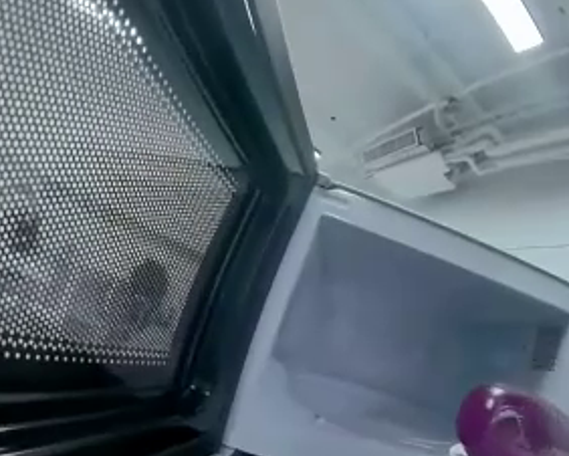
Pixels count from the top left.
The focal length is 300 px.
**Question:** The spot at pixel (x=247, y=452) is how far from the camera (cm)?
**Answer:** 23.3cm

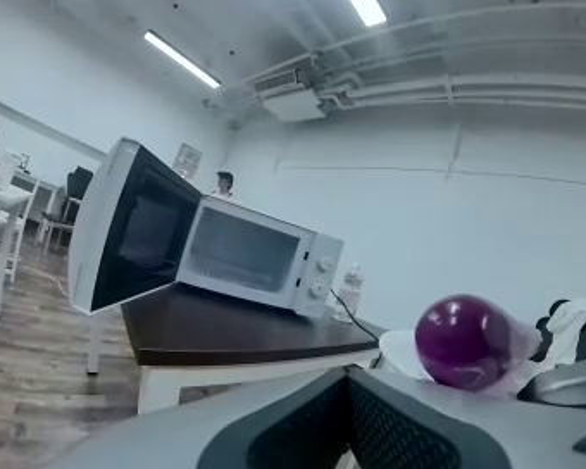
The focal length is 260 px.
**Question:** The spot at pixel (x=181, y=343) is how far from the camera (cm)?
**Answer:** 37.5cm

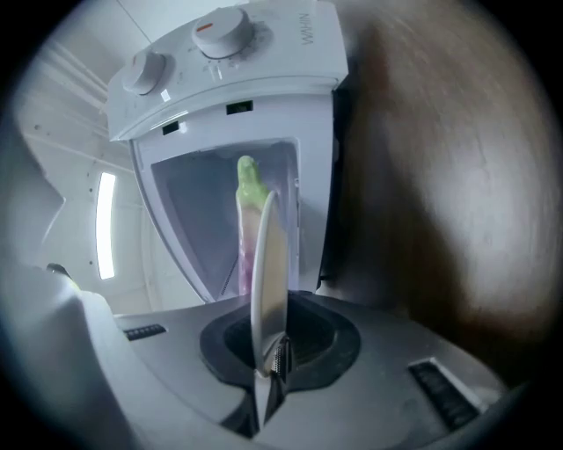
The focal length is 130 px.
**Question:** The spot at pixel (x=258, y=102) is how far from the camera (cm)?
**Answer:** 9.0cm

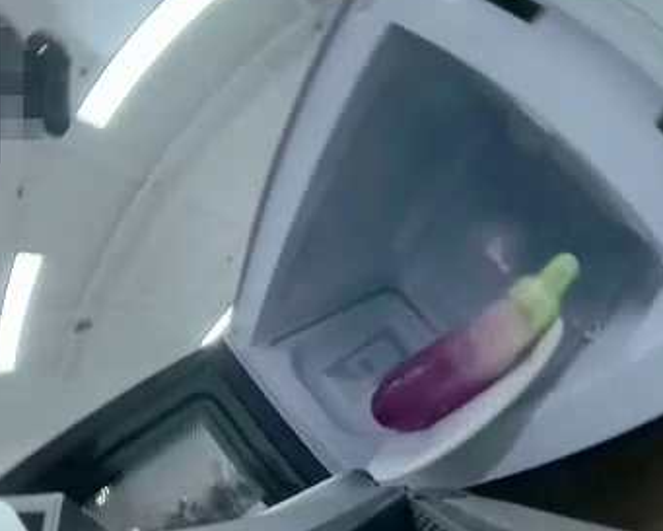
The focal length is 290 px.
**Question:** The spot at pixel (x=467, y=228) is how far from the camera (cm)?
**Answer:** 36.4cm

